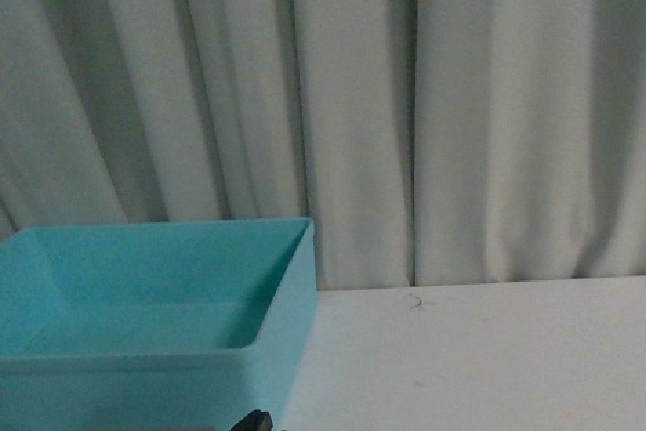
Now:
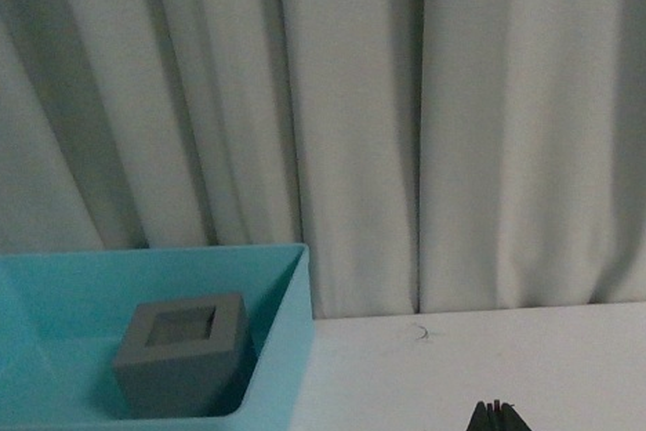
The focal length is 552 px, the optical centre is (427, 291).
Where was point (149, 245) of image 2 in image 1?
[169, 220]
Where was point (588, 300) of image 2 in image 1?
[571, 275]
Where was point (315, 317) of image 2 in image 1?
[319, 287]
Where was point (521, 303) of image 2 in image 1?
[508, 277]
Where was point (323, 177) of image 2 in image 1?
[328, 156]
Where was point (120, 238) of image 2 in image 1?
[144, 215]
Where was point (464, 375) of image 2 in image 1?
[454, 337]
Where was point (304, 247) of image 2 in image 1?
[309, 221]
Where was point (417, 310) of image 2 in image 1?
[413, 283]
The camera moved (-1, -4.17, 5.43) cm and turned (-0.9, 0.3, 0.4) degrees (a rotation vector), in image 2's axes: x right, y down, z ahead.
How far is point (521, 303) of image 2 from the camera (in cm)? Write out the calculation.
Match in image 1: (508, 277)
Lens distortion: small
Without the rotation = (508, 277) rotated by (0.9, -0.3, -0.4) degrees = (505, 268)
Shift in y = 268 - 303 = -35 px
Pixels from centre = 268 - 291 = -23 px
Depth = (focal length * move down - pixels from centre * move ahead) / shift = (552 * (-4.17) - (-23) * 5.43) / (-35) = (-2301.84 - (-124.89)) / (-35) = -2176.95 / (-35) = 62.2 cm
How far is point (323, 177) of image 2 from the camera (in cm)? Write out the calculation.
Match in image 1: (328, 156)
Lens distortion: small
Without the rotation = (328, 156) rotated by (0.9, -0.3, -0.4) degrees = (324, 147)
Shift in y = 147 - 177 = -30 px
Pixels from centre = 147 - 291 = -144 px
Depth = (focal length * move down - pixels from centre * move ahead) / shift = (552 * (-4.17) - (-144) * 5.43) / (-30) = (-2301.84 - (-781.92)) / (-30) = -1519.92 / (-30) = 50.7 cm
